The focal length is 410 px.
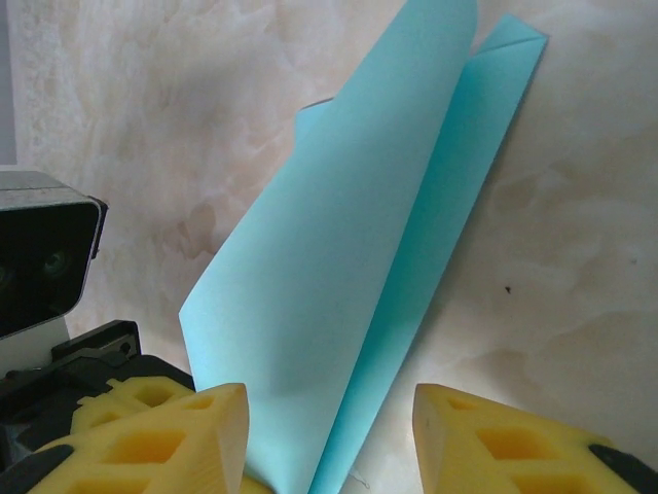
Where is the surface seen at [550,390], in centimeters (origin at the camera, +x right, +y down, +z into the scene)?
(5.0, 3.1, 9.0)

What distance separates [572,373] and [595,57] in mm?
66

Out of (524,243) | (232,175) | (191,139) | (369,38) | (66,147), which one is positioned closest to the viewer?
(524,243)

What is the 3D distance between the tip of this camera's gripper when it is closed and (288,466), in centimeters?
3.3

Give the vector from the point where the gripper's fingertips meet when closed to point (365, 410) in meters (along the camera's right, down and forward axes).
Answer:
(0.010, 0.012, 0.026)

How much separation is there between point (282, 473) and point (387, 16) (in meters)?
0.133

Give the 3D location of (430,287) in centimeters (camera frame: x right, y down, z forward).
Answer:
(2.7, 1.0, 10.9)

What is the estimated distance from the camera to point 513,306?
0.095 metres

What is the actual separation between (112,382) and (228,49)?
0.459 ft

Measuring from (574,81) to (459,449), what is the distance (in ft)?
0.251

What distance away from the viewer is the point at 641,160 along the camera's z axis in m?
0.077

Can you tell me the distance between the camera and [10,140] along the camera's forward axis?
585 millimetres

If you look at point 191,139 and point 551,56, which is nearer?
point 551,56

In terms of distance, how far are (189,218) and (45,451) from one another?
0.504ft

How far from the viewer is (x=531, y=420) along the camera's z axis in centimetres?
7.2

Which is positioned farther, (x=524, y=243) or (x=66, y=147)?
(x=66, y=147)

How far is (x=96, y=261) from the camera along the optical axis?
0.321 meters

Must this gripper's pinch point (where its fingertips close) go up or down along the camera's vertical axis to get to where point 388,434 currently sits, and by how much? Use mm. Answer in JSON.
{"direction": "down", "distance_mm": 21}

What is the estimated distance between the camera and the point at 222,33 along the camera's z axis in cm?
17.7

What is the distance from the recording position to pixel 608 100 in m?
0.080

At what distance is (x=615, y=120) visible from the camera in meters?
0.079

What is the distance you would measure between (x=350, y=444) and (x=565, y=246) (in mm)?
83

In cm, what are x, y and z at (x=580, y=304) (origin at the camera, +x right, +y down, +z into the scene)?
(5.3, 1.1, 8.5)

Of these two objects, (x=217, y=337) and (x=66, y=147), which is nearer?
(x=217, y=337)

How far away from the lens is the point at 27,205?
10.5 cm

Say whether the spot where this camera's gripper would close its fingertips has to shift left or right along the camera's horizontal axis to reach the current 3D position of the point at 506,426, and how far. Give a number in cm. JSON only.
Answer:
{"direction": "right", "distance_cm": 3.1}

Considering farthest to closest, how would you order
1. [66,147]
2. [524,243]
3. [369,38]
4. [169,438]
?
[66,147] → [369,38] → [524,243] → [169,438]
